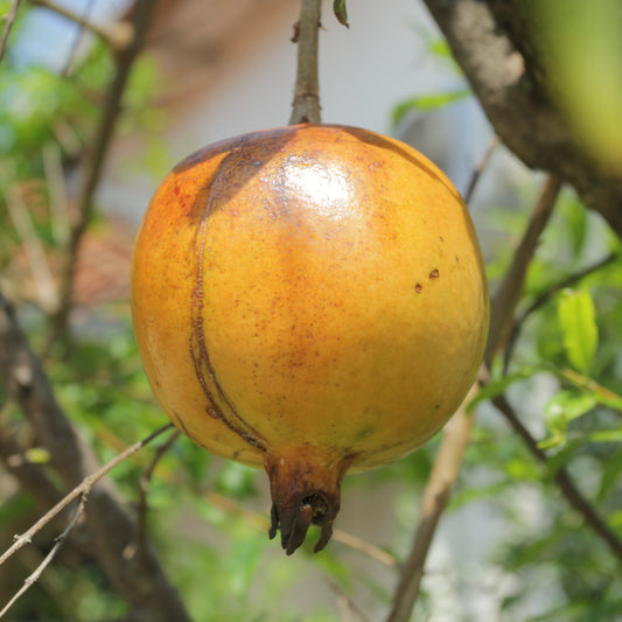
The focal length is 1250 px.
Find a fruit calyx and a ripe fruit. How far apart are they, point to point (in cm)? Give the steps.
Fruit calyx: at (303, 496), depth: about 30.5 cm
Ripe fruit: at (307, 307), depth: about 29.2 cm
Gap across the image: about 4.6 cm
Depth gap = 30.5 - 29.2 = 1.3 cm
Distance = sqrt(gap across the image^2 + depth gap^2) = sqrt(4.6^2 + 1.3^2) = 4.8 cm
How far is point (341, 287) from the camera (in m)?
0.293
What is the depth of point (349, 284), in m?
0.293
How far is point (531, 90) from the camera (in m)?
0.360
